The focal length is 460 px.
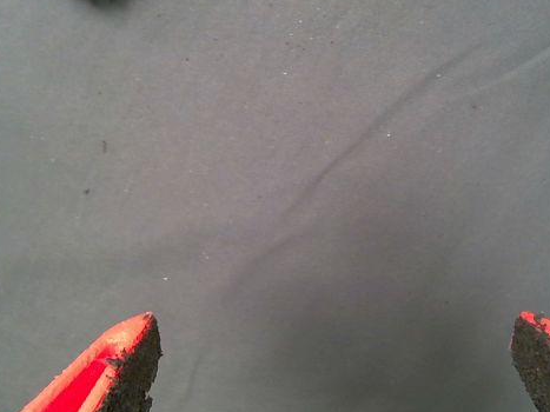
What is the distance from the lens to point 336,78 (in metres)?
0.204

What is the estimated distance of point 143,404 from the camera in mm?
84

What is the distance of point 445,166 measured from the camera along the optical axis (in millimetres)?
204

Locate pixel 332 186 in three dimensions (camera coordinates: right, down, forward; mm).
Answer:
(27, -9, 209)

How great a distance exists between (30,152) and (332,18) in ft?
0.499

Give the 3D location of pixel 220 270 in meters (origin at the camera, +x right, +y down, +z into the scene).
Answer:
(-0.025, 0.030, 0.216)

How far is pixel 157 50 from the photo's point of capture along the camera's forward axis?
0.208 metres

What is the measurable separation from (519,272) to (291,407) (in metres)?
0.127

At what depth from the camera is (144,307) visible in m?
0.220

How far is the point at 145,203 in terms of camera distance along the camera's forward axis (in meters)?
0.215

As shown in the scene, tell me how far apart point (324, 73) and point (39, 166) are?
13.9 centimetres

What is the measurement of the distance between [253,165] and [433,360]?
0.127 meters

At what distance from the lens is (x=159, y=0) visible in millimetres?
206

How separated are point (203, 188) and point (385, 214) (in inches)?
3.36

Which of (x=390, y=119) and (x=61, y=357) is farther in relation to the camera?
(x=61, y=357)

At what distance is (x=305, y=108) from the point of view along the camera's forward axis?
20.7 centimetres

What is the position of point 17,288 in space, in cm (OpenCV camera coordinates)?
(-12.5, 4.1, 22.3)

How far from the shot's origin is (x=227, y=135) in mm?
210

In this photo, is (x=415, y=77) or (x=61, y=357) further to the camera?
(x=61, y=357)

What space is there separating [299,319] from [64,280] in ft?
0.378
